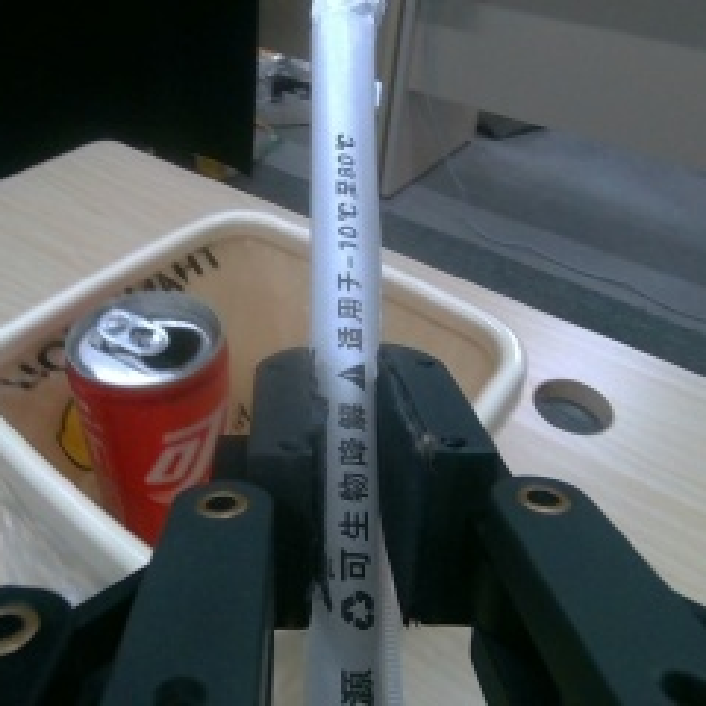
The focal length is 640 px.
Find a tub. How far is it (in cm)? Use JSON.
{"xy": [22, 498], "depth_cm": 20.1}
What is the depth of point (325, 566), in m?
0.088
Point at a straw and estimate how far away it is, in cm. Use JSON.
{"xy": [348, 295], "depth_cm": 10.9}
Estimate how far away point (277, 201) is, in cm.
184.2
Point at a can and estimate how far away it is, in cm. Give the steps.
Pixel: (151, 422)
Edge pixels: (88, 435), (228, 391)
Size in pixels = sqrt((228 - 88)^2 + (435 - 391)^2) = 147 px
Real size: about 5.1 cm
Depth = focal length * real size / size in pixels = 640 * 5.1 / 147 = 22.2 cm
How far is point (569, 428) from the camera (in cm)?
40.2
